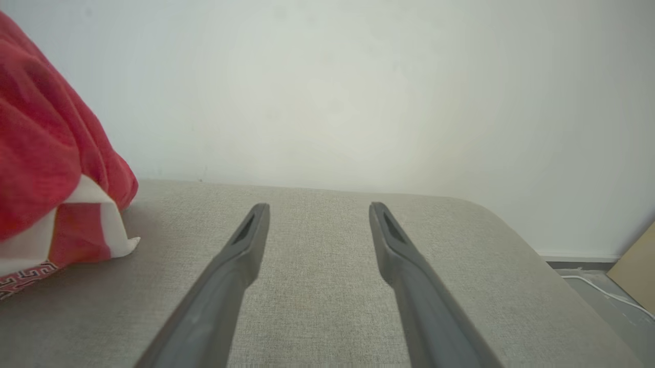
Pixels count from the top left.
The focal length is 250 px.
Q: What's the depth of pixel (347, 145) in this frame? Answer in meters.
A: 0.543m.
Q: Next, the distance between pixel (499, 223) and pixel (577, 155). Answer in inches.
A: 15.1in.
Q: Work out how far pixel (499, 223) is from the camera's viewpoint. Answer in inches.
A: 15.8in.
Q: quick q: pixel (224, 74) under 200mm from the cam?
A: Nope.
